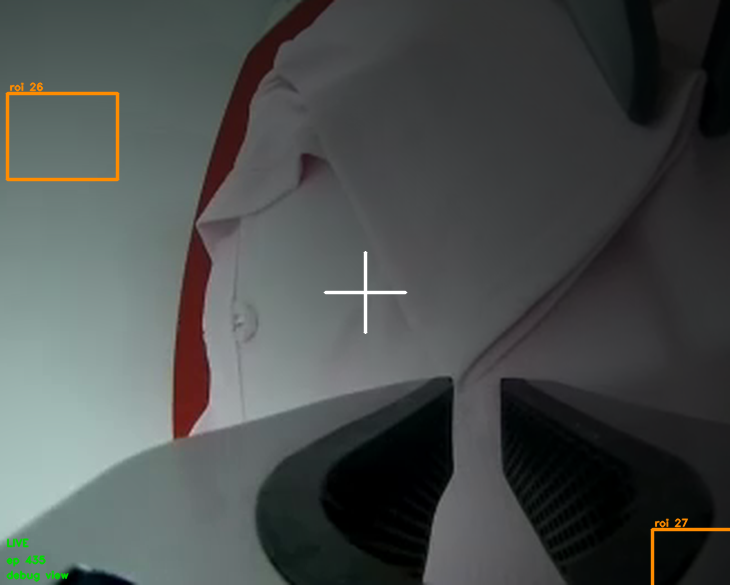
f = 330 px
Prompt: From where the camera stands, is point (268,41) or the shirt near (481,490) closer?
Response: shirt near (481,490)

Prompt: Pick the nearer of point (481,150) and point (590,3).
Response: point (590,3)

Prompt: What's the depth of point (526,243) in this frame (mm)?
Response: 112

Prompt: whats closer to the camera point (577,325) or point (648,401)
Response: point (648,401)

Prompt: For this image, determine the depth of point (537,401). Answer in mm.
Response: 85

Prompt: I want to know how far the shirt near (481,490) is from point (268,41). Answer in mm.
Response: 639

